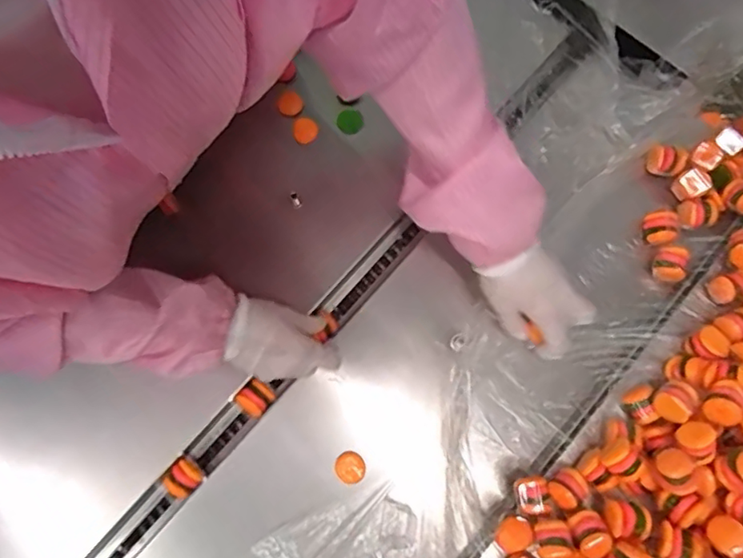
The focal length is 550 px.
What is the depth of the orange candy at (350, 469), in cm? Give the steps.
Opposite edges: (350, 450), (350, 485)
Physical span ≈ 3.4 cm
Span in pixels = 485 − 450 = 35 px
Distance from the camera = focal length × physical span / span in pixels = 550 × 3.4 / 35 = 53.4 cm
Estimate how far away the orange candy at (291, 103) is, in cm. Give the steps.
Opposite edges: (280, 94), (299, 113)
Physical span ≈ 3.0 cm
Span in pixels = √((299 − 280)² + (113 − 94)²) = 27 px
Distance from the camera = focal length × physical span / span in pixels = 550 × 3.0 / 27 = 61.1 cm
